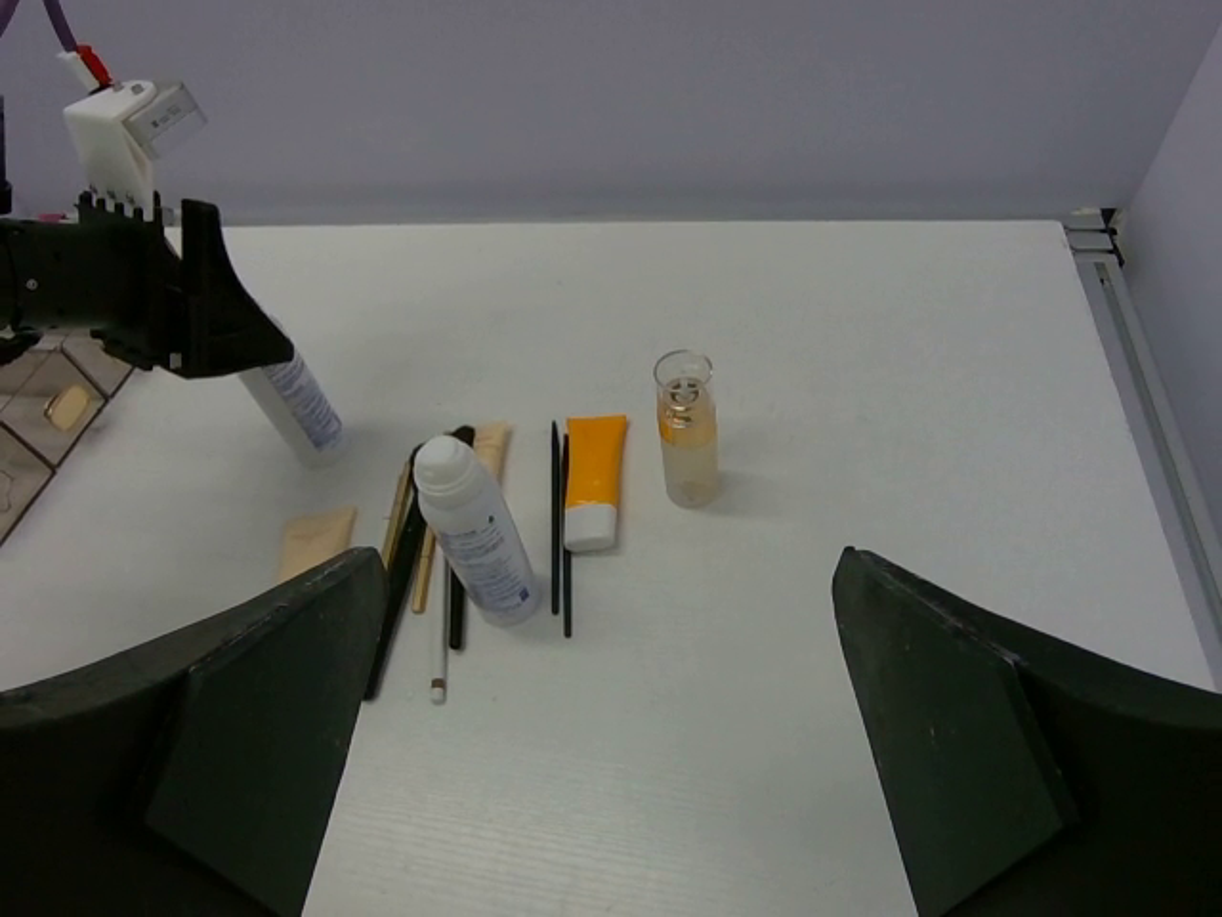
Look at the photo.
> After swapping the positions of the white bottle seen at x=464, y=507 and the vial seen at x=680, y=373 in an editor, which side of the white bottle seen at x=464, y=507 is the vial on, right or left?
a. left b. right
a
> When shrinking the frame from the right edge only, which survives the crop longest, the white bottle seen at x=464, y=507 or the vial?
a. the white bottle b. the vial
a
